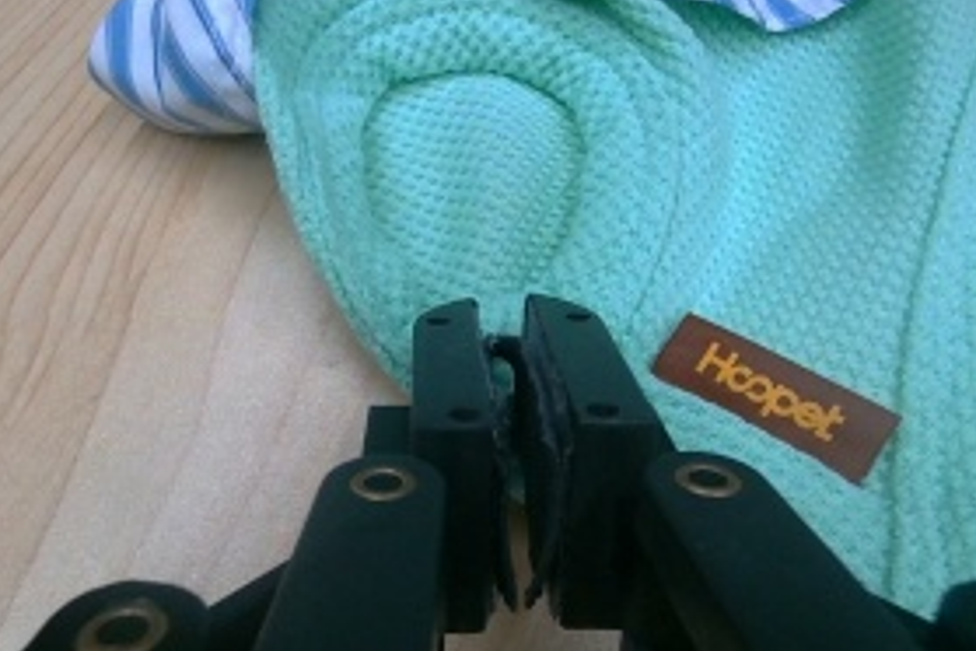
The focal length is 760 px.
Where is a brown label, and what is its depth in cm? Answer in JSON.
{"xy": [827, 421], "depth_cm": 9.5}
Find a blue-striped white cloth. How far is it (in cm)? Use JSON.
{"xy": [173, 43], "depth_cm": 12.4}
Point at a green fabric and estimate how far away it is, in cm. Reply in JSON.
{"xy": [575, 141], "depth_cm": 11.9}
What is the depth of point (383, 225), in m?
0.113
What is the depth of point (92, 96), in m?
0.146
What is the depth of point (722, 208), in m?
0.110
